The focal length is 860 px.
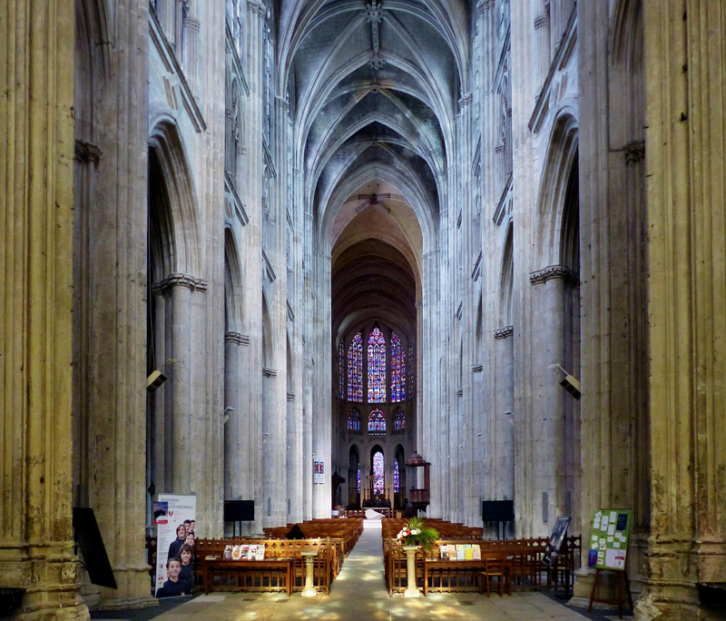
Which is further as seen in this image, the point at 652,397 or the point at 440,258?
the point at 440,258

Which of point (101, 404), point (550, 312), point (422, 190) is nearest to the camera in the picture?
point (101, 404)

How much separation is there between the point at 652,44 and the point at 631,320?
14.3 feet

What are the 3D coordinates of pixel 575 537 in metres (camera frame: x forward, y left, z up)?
(16.67, -4.14, -4.40)

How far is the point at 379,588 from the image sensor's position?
1706 cm

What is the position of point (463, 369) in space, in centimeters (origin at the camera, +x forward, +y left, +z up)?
(3619, -423, -247)

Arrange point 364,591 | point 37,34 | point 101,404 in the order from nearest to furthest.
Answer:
1. point 37,34
2. point 101,404
3. point 364,591

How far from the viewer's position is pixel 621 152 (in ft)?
44.7

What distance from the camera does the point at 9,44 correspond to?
381 inches

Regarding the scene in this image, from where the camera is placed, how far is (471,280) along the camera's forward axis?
34.1m

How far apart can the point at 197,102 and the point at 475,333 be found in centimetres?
1569

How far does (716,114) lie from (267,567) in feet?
35.8

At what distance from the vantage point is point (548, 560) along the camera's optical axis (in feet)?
52.2

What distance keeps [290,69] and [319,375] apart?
64.4 ft

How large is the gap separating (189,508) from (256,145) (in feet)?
49.4

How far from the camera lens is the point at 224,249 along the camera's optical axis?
74.2 feet

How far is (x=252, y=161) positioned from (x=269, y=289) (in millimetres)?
6759

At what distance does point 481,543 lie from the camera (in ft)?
55.4

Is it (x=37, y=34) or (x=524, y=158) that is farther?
(x=524, y=158)

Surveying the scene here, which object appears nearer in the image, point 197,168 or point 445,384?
point 197,168

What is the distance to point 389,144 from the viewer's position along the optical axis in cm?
5294

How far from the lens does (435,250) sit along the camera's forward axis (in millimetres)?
52875

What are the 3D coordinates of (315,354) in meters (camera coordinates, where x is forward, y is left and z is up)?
(51.50, 2.86, -2.64)
